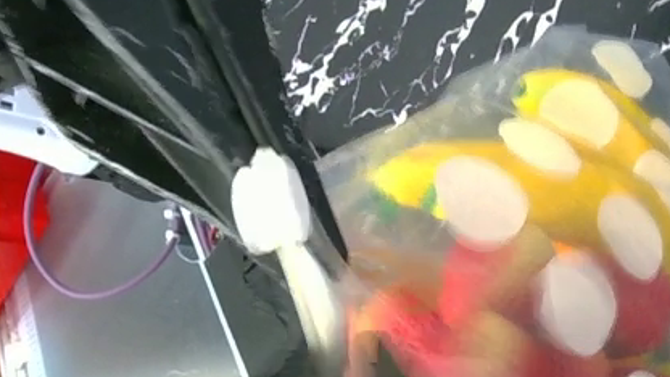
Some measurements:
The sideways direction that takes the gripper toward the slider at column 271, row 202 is left.
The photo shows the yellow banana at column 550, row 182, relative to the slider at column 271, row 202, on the right.
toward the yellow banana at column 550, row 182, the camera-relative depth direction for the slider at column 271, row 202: farther
